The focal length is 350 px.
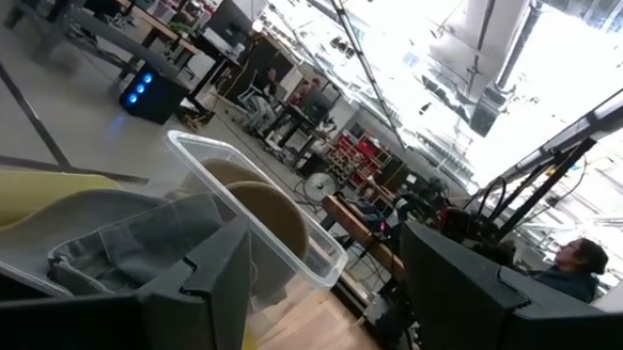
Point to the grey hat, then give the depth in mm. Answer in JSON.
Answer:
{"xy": [130, 249], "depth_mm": 323}

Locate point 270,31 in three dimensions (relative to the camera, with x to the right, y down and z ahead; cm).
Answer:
(-61.3, -216.7, 523.7)

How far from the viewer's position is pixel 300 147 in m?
5.412

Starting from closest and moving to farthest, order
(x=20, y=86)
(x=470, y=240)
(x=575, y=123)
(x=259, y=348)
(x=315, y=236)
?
1. (x=259, y=348)
2. (x=315, y=236)
3. (x=470, y=240)
4. (x=20, y=86)
5. (x=575, y=123)

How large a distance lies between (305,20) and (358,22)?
31.35 inches

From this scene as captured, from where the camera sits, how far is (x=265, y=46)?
5009mm

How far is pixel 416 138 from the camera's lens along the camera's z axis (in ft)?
17.135

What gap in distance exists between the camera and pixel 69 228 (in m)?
0.328

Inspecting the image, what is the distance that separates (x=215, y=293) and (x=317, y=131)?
5415 mm

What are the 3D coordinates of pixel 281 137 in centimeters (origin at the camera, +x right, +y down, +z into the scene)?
(-46.6, -58.9, 541.1)

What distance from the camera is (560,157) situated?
2231mm

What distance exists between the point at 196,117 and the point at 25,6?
179.7cm

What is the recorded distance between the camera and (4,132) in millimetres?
1824

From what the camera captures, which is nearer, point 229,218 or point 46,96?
point 229,218

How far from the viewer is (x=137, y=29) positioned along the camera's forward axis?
360.7 centimetres

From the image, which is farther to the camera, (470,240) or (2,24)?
(2,24)

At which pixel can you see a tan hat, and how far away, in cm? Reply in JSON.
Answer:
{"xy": [277, 215], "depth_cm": 42.6}

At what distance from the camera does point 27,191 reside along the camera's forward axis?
0.328 m

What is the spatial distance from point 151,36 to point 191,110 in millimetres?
910
